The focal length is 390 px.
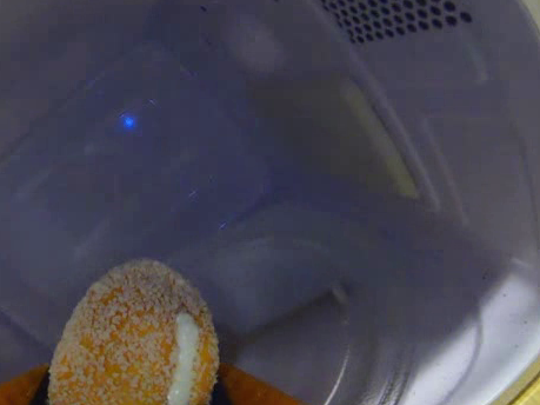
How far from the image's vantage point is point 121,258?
299 millimetres

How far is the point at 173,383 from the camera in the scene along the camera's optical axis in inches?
4.17

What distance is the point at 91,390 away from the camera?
0.330 feet

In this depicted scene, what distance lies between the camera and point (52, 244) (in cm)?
27.8

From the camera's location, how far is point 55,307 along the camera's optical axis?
0.286 meters

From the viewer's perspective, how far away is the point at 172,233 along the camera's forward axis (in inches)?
12.05

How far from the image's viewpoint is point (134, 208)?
0.296 m

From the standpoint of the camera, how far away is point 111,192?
286mm

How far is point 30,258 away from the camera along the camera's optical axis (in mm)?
273

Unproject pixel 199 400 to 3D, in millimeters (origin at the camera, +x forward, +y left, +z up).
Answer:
(107, 17, -73)
